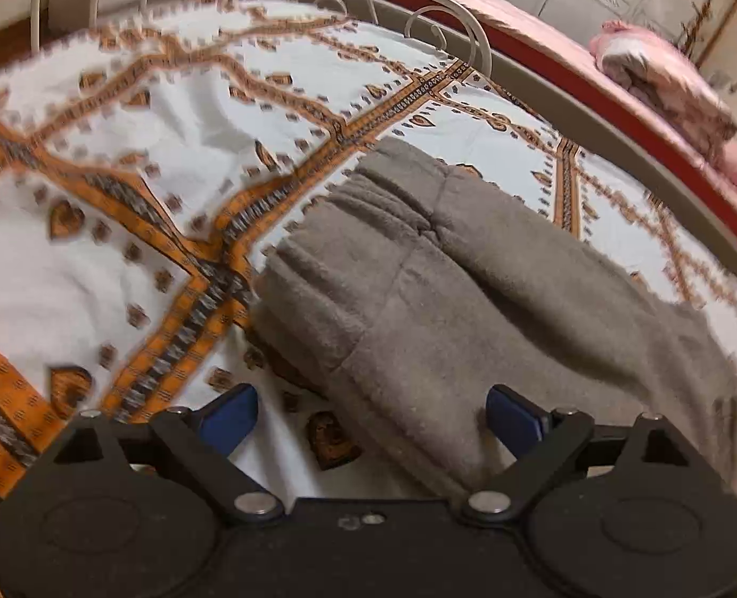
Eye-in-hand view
[request] Distance from camera: which is greater, the surface at (x=263, y=44) or the surface at (x=615, y=8)?
[reply] The surface at (x=615, y=8).
[request] i need the depth for the surface at (x=605, y=200)
Give it in cm.
[reply] 41.2 cm.
[request] Estimate the camera's range to the surface at (x=127, y=284). Give it in cm.
[reply] 16.6 cm.
[request] how far is the surface at (x=615, y=8) from the surface at (x=605, y=200) in real life
Give it in cm.
[reply] 359.1 cm.
[request] Camera distance of the surface at (x=101, y=371)? Give it in cm.
[reply] 14.4 cm.
[request] The surface at (x=203, y=455) and the surface at (x=486, y=27): which is further from the camera?
[reply] The surface at (x=486, y=27).
